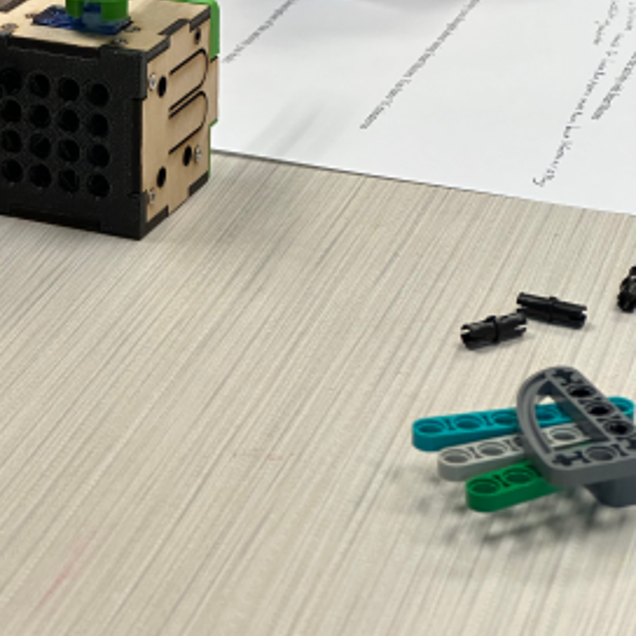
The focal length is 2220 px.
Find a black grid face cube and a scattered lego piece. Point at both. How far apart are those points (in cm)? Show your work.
Black grid face cube: pixel (92, 115), depth ≈ 56.9 cm
Scattered lego piece: pixel (475, 426), depth ≈ 50.6 cm
Offset across the image ≈ 11.4 cm
Depth offset = 56.9 − 50.6 = 6.3 cm
Total distance = √(offset across the image² + depth offset²) = √(11.4² + 6.3²) = 13.0 cm
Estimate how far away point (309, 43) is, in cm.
67.4
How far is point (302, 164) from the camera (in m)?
0.611
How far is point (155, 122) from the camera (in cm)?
57.0
